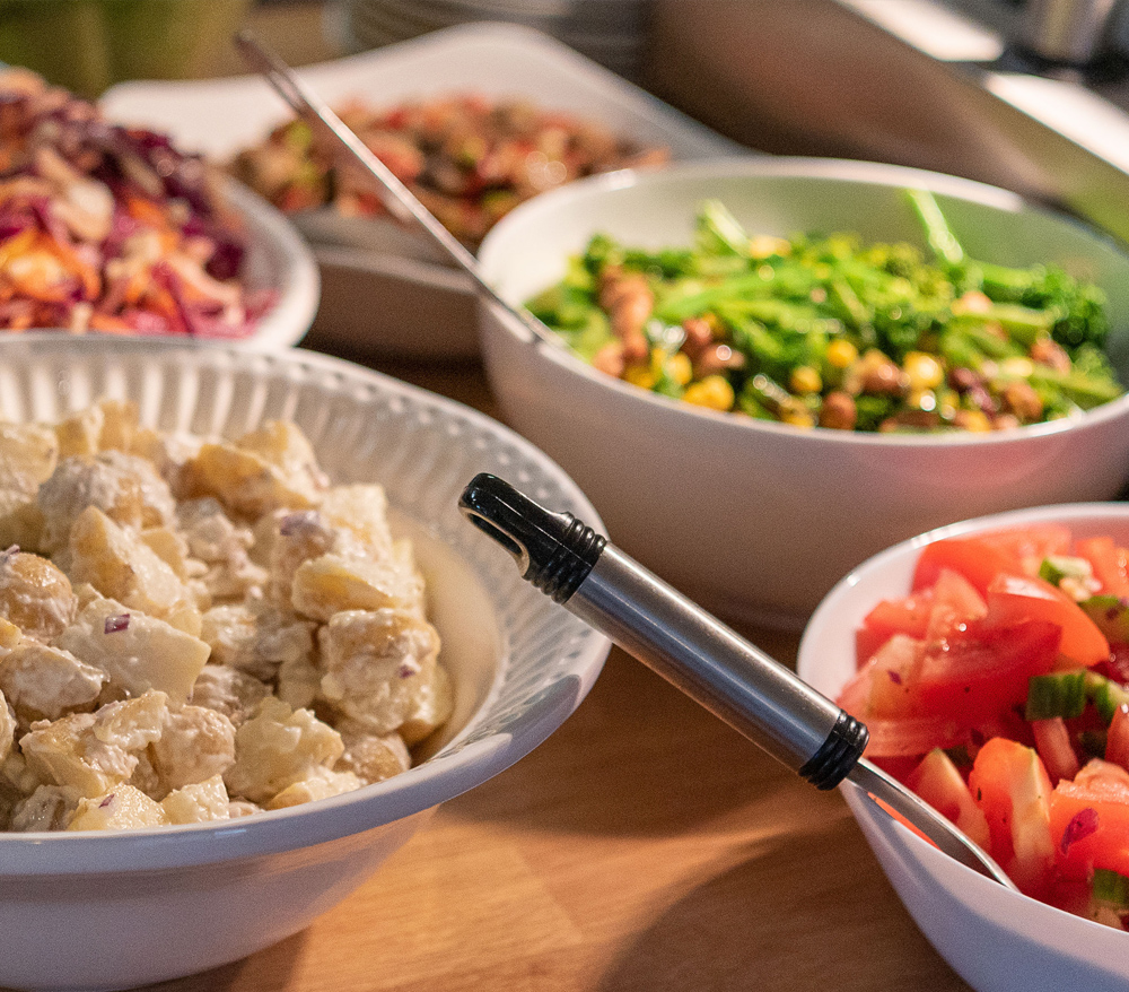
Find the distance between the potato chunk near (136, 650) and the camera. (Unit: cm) 43.3 centimetres
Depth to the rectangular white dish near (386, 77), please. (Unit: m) 0.910 metres
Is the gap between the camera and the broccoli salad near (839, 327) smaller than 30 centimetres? no
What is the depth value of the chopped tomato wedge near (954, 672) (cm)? 47.5 centimetres
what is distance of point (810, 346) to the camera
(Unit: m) 0.632 metres
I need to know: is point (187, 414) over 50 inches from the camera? no
